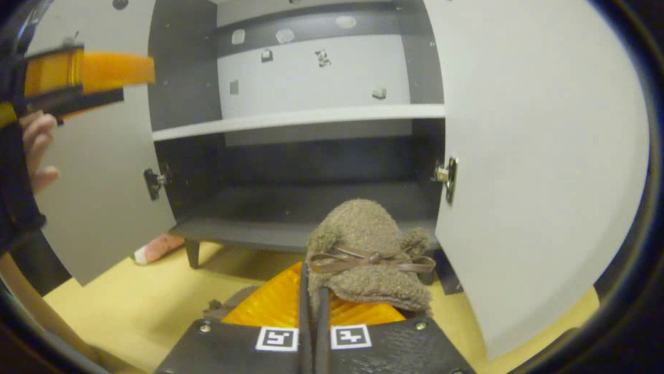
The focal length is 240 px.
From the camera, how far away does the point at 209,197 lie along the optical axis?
50.4 centimetres

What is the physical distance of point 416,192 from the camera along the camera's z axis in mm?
468

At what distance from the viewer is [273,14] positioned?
436 millimetres

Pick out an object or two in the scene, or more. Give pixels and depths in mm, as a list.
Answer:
- shoe cabinet (295, 116): 269 mm
- fuzzy shoe (369, 253): 124 mm

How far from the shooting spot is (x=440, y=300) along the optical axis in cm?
31.3

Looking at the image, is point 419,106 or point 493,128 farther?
point 419,106

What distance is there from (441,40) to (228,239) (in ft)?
1.426

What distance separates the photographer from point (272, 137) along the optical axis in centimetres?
55.7

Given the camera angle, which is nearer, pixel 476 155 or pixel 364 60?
pixel 476 155

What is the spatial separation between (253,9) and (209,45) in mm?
172

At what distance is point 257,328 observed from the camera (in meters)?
0.068

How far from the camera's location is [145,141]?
0.293 m

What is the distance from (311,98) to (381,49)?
227 millimetres

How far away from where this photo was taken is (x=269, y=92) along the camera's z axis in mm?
535

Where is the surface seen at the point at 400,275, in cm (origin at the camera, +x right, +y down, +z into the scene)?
(3.7, 5.4, 11.2)

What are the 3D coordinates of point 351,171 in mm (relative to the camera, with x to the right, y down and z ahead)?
(48, -44, 570)

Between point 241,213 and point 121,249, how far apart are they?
0.246 m

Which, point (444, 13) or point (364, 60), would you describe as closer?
point (444, 13)
